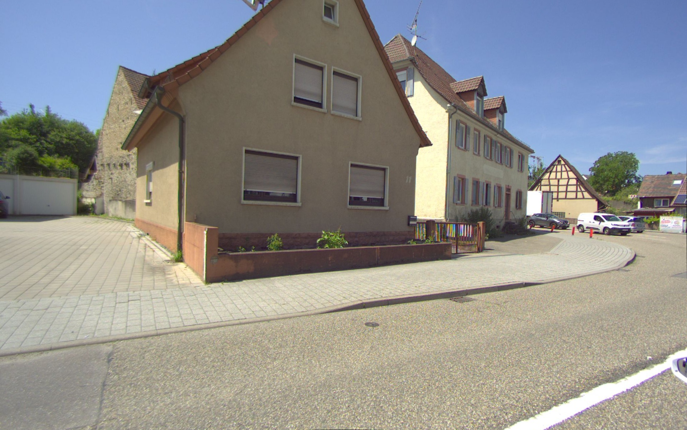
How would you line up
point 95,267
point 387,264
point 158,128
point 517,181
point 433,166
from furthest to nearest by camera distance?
point 517,181
point 433,166
point 158,128
point 387,264
point 95,267

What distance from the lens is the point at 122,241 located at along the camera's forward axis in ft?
35.3

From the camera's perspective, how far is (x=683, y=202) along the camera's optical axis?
4103 centimetres

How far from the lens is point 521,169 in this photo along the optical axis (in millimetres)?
31543

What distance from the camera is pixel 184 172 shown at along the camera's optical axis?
335 inches

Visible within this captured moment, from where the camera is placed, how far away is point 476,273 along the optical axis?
842 cm

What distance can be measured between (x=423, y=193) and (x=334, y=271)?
1356 centimetres

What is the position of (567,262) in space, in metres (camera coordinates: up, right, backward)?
(-1.42, 7.41, -11.77)

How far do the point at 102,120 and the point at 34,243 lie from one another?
19.5 m

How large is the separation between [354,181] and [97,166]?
2323cm

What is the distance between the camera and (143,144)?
46.9ft

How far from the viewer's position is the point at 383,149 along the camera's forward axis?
12305 mm

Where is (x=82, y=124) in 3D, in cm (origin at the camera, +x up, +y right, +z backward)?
(1783, -5248, -7017)

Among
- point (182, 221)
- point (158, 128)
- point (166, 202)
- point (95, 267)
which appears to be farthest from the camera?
point (158, 128)

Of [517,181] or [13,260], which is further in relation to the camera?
[517,181]

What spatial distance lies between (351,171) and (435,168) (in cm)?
957

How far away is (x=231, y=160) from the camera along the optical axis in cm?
918

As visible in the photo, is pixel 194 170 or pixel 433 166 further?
pixel 433 166

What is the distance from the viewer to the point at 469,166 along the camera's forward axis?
2230cm

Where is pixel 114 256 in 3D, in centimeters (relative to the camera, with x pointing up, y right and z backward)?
(-89, -544, -829)

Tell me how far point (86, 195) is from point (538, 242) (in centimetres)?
3048

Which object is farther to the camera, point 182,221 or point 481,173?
point 481,173

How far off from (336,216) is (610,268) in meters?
8.87
